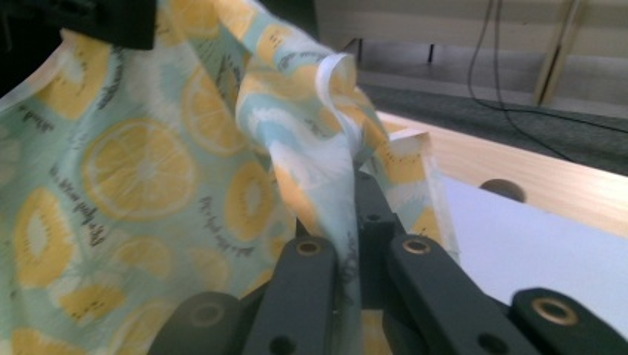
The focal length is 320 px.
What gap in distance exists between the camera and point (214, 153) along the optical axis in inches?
5.88

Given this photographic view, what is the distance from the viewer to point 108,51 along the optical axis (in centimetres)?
13.1

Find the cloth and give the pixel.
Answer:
[141,170]

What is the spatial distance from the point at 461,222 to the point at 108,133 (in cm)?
32.8

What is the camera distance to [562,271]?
0.289m

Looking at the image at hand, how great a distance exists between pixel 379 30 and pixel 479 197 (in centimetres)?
135.1

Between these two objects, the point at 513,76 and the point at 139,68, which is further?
the point at 513,76

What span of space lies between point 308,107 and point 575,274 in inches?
12.31

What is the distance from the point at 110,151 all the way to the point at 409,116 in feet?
4.947

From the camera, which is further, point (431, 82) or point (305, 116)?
point (431, 82)

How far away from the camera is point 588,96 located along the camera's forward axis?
1335mm

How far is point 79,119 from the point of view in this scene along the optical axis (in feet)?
0.432

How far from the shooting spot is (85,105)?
0.432ft

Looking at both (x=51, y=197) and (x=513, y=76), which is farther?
(x=513, y=76)

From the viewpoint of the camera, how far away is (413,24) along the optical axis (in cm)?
139.5

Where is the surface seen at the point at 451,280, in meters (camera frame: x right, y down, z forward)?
(0.025, 0.019, 0.059)

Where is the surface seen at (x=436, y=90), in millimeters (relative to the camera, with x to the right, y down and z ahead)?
(610, -429, 1597)

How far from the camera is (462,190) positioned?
37.3cm
